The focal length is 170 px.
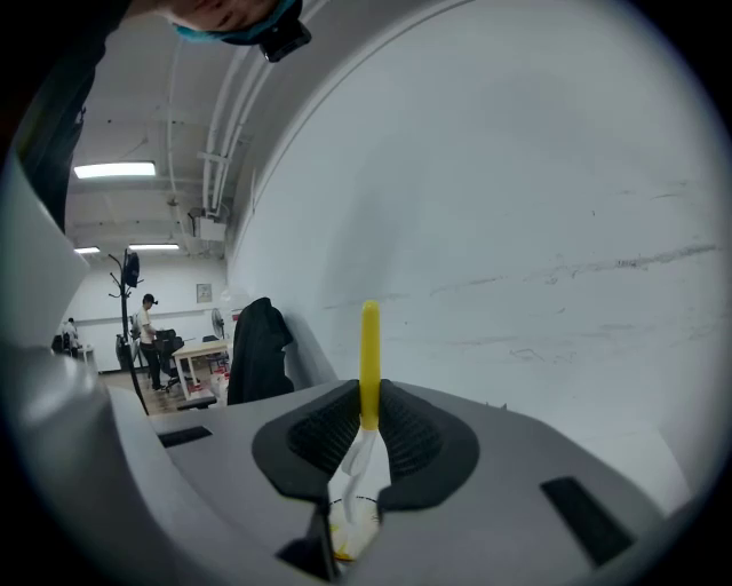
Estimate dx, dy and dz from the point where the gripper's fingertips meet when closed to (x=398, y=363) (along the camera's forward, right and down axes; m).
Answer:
(0.301, 0.078, 0.122)

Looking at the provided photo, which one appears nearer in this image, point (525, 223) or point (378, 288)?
point (525, 223)

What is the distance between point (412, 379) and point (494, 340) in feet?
0.681

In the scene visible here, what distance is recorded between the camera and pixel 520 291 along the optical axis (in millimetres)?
231

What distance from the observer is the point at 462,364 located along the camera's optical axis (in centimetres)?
30.1

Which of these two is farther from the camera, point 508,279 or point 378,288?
point 378,288

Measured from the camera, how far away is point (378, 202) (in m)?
0.428

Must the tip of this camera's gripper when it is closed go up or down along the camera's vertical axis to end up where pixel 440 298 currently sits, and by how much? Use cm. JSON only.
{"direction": "up", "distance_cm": 4.2}

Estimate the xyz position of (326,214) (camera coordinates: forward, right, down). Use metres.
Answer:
(0.587, -0.157, -0.283)

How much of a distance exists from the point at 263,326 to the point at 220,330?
4037 millimetres

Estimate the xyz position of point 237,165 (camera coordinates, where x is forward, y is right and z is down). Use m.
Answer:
(1.800, -1.919, -1.843)

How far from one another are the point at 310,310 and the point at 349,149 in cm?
62.9

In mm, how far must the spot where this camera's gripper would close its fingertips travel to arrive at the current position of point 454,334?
271

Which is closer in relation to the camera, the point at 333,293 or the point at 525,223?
the point at 525,223

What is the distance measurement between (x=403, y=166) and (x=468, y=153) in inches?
6.24

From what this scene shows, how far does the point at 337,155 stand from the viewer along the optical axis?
0.538 meters

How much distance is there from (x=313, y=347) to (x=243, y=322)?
31.6cm

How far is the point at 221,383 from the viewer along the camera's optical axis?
4.017 feet

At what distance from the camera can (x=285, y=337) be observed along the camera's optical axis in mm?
731

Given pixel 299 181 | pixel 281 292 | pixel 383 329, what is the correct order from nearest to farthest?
1. pixel 383 329
2. pixel 299 181
3. pixel 281 292

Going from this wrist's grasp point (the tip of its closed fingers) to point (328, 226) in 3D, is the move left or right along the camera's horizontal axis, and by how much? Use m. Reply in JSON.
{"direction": "left", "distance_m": 0.138}

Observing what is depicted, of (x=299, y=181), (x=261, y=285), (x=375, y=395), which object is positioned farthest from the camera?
(x=261, y=285)

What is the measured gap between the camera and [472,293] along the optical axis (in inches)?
11.34

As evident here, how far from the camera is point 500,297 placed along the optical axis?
0.255 metres

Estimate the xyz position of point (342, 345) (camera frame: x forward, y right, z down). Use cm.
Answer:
(55.9, -9.1, 17.5)

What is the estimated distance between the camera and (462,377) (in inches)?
11.82

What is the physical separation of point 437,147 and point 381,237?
0.252m
